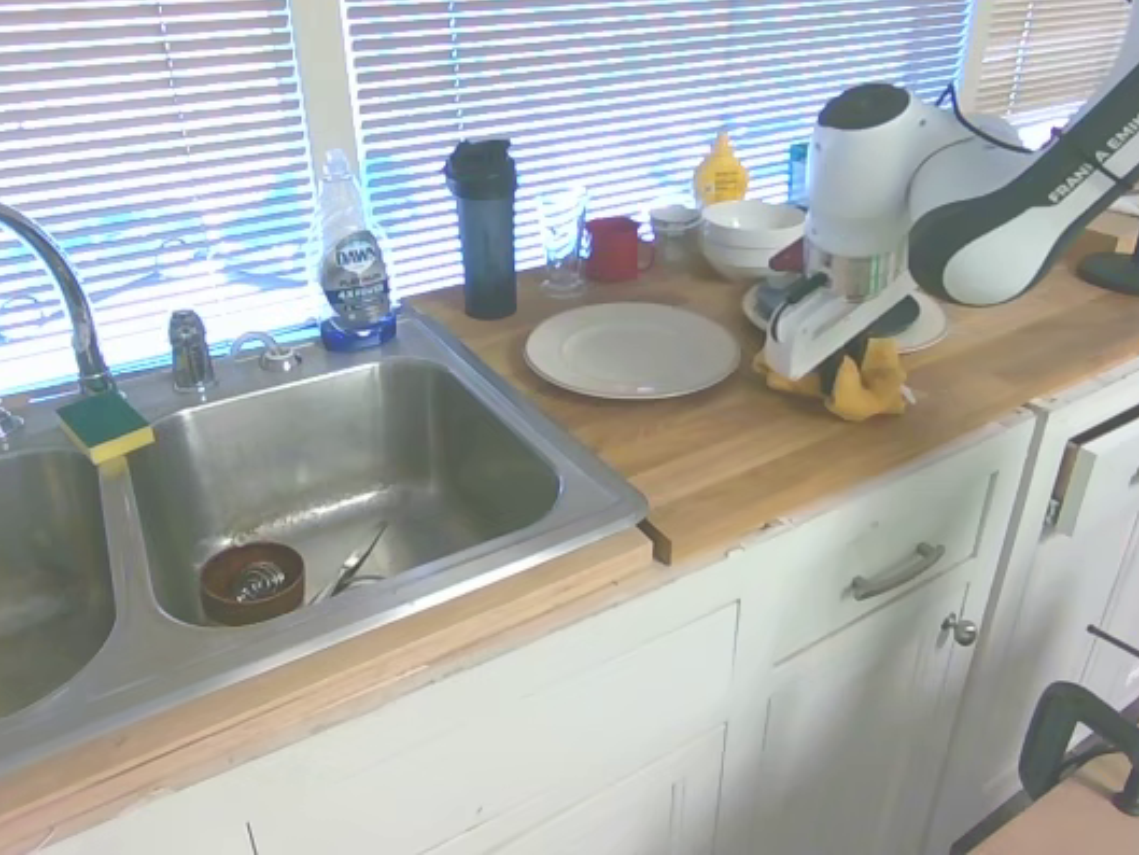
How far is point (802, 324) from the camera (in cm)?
77.8
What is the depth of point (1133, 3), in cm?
56.2
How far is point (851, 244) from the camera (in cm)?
74.3
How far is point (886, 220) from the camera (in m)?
0.726
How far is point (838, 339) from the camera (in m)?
0.830
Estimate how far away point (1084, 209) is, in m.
0.593
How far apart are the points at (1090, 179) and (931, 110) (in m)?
0.141
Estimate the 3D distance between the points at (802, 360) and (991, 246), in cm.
22.5
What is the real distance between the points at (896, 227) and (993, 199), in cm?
13.1
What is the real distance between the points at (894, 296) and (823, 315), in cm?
11.4
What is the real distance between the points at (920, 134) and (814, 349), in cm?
22.2
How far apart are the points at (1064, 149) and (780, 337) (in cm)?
28.3
